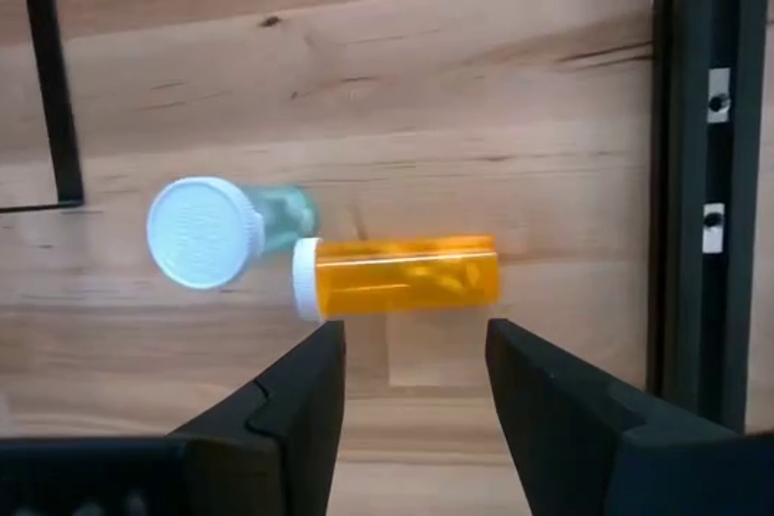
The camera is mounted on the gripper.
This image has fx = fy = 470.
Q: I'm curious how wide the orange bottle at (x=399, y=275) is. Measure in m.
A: 0.024 m
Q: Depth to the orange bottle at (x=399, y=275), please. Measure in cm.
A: 14.7 cm
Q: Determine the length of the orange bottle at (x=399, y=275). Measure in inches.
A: 2.2 in
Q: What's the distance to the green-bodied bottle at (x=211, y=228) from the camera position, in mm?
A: 107 mm
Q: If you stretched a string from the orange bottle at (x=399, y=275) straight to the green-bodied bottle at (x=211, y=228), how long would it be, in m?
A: 0.061 m
